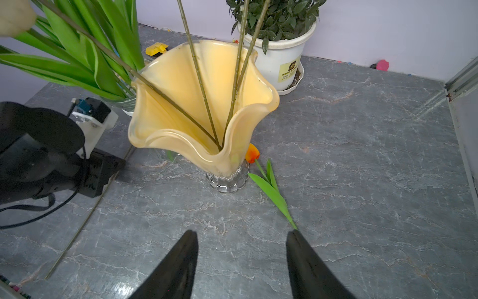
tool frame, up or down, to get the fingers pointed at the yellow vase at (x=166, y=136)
up
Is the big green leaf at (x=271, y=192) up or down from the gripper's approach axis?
down
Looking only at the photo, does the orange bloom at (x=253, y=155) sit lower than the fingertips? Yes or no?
No
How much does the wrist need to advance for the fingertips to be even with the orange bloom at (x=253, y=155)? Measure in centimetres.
23.9
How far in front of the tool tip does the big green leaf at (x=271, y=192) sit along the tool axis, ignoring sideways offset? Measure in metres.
0.184
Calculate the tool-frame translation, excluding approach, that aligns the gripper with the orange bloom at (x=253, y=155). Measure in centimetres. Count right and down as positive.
2.4, 8.3
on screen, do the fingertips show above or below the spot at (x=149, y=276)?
Above
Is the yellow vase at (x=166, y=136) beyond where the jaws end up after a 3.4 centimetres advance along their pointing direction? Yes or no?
Yes
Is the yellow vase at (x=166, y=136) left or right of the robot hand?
left
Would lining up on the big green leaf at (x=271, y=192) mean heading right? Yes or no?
Yes
